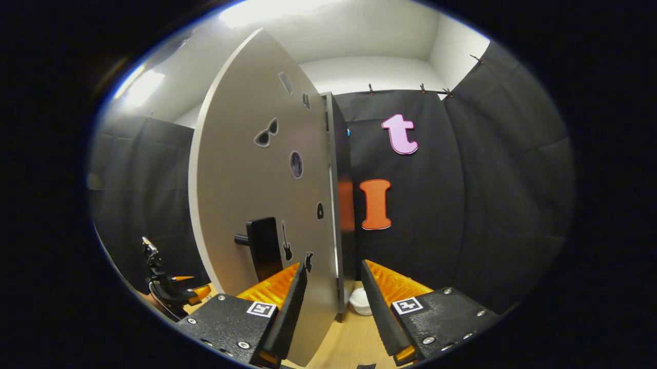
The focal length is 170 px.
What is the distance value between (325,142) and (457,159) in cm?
57.3

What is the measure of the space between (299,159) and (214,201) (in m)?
0.16

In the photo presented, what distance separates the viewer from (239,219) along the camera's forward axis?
12.1 cm

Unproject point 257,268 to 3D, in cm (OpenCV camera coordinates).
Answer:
(-5.5, 6.9, 10.4)

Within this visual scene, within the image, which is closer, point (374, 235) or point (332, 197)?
point (332, 197)

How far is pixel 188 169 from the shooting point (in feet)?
0.28

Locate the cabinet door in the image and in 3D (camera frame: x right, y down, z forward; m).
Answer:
(256, 195), at (-0.070, 0.007, 0.146)

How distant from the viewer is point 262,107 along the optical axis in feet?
0.50

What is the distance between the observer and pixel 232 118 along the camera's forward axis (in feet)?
0.37

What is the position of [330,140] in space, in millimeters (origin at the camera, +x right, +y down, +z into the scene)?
(3, -130, 374)

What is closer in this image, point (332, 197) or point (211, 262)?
point (211, 262)

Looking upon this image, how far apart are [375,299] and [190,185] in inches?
6.01

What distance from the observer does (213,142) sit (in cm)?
9.6

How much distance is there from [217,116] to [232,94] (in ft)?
0.11

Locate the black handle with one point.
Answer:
[264,249]

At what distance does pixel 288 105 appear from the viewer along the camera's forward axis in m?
0.21

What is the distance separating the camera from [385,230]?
0.60m

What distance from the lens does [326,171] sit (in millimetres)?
364

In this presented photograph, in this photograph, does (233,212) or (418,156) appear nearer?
(233,212)
